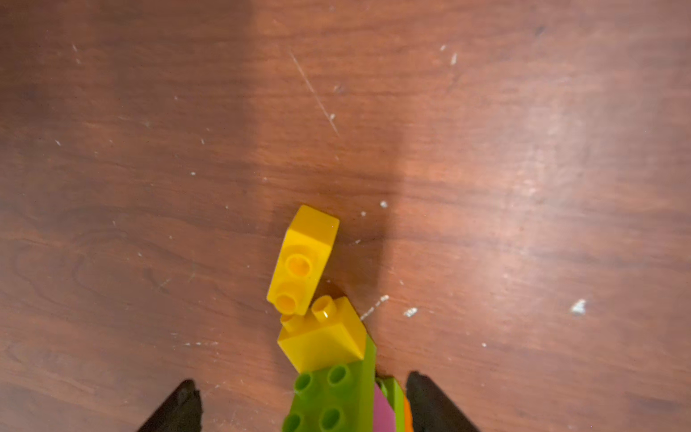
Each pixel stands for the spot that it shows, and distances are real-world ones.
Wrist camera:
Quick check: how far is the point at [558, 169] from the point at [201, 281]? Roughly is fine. about 150 mm
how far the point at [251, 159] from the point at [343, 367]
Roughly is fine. about 83 mm
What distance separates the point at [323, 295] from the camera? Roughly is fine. about 135 mm
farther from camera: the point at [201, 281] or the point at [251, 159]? the point at [201, 281]
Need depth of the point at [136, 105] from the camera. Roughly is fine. about 109 mm
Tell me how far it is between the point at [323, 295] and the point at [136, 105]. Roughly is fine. about 106 mm
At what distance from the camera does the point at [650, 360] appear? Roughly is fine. about 125 mm
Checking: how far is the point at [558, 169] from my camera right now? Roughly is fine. about 100 mm
